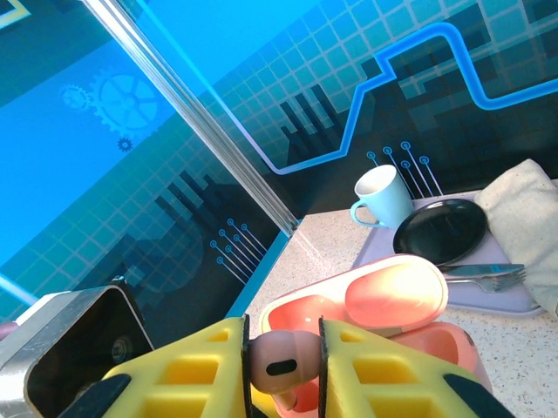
### Which has the lower depth value, the fork at pixel (x=490, y=283) or the pink earbud at pixel (x=283, y=364)?
The pink earbud is closer.

### So is pixel (x=159, y=255) further from the camera than 970 millimetres, would you say?
no

### Distance from camera: which is greater, pixel (x=166, y=58) or pixel (x=305, y=341)?
Pixel (x=166, y=58) is further away.

### Let me check the distance from the pink earbud at pixel (x=283, y=364) to the fork at pixel (x=490, y=283). (Unit: millimetres)
464 millimetres or so.

